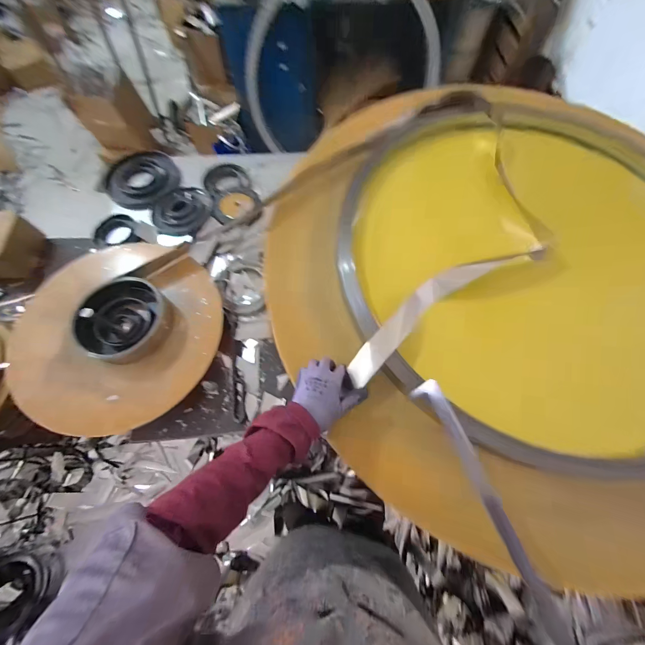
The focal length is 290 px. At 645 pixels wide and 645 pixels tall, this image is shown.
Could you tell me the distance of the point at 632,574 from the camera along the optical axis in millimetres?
566

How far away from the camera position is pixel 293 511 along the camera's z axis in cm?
110.7

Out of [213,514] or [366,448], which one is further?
[366,448]

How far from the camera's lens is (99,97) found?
53.84 inches

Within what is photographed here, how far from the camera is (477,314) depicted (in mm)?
976

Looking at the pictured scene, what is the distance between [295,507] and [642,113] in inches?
80.00

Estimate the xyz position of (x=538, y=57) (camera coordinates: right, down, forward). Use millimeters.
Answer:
(998, -1226, 1324)

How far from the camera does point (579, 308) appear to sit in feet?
2.403

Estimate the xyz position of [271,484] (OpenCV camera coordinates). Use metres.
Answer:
(-0.205, 0.645, 1.142)

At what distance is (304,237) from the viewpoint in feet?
2.142

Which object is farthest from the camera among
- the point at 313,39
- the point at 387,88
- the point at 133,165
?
the point at 387,88

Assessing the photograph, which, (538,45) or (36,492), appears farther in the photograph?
(538,45)

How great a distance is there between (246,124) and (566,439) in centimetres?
192.4

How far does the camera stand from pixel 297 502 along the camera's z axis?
1113mm

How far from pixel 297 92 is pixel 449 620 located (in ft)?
7.377

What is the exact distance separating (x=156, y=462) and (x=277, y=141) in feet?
5.479

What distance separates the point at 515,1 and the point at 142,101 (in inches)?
73.67

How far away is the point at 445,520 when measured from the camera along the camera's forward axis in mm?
467

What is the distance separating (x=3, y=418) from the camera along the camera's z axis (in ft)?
2.991

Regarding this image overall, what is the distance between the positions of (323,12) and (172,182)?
4.983 feet

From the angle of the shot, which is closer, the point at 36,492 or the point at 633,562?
the point at 633,562

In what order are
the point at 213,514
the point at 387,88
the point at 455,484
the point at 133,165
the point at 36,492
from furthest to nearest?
1. the point at 387,88
2. the point at 36,492
3. the point at 133,165
4. the point at 455,484
5. the point at 213,514

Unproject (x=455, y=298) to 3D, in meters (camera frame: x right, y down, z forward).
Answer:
(0.476, -0.087, 1.021)
